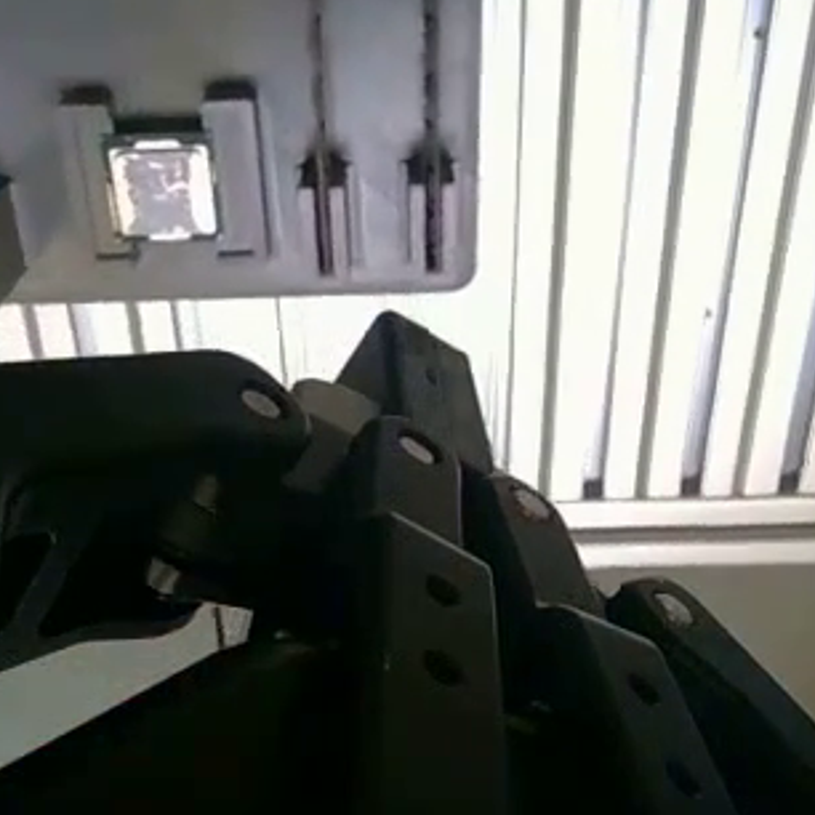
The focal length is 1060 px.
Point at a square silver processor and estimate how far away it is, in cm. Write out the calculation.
Position in the image: (161, 174)
Edges: (110, 192), (214, 184)
Span in pixels = sqrt((214 - 110)**2 + (192 - 184)**2) = 104 px
Actual span ~ 3.5 cm
Distance from the camera = focal length * actual span / span in pixels = 1060 * 3.5 / 104 = 35.7 cm
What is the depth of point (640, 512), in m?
0.431
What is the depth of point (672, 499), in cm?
42.9
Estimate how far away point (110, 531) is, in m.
0.101
